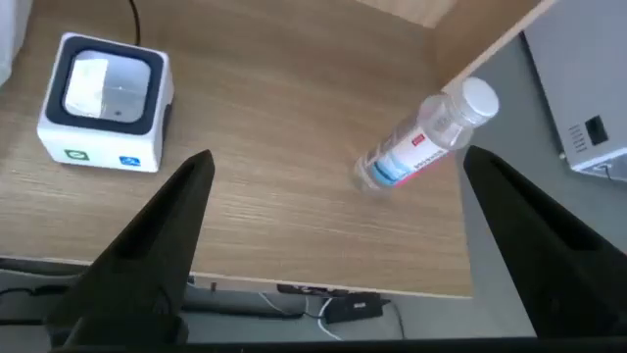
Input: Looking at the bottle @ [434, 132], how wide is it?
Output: Best guess: 50 mm.
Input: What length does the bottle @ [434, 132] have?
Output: 192 mm, roughly.
